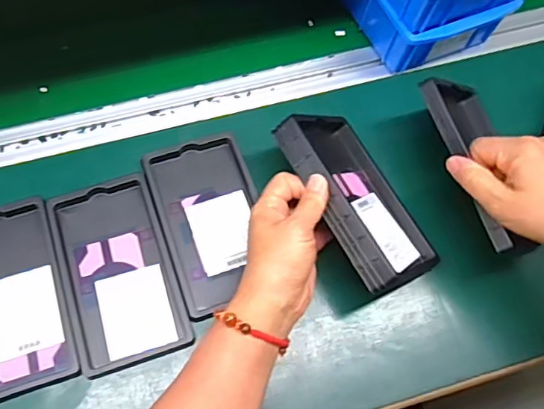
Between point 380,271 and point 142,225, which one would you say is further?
point 142,225

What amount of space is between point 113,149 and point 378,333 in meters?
0.304

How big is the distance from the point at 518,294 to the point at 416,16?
0.858ft

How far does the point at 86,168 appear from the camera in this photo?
0.517 meters

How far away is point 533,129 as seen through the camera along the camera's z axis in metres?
0.613

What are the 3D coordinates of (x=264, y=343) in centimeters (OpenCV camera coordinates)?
(-0.7, 10.1, 39.5)

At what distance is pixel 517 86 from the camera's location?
611 millimetres

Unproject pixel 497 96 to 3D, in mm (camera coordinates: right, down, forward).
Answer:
(249, -121, 621)

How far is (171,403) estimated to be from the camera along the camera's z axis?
375mm

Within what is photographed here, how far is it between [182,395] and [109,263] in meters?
0.140

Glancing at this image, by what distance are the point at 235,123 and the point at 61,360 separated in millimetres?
281

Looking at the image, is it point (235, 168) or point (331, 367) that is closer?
point (331, 367)

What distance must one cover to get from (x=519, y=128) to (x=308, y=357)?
36.2 centimetres

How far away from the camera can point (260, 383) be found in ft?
1.300

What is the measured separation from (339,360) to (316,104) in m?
0.294

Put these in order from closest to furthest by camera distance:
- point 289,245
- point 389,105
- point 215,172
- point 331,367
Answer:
point 289,245 → point 331,367 → point 215,172 → point 389,105

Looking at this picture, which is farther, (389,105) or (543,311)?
(389,105)

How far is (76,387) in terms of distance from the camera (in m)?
0.414

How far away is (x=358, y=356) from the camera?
457 mm

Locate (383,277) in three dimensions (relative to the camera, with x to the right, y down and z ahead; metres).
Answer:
(0.082, 0.054, 0.415)

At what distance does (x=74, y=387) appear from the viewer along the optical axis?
16.28 inches

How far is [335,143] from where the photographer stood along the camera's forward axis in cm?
52.0

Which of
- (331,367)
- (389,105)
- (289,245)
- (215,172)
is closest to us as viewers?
(289,245)
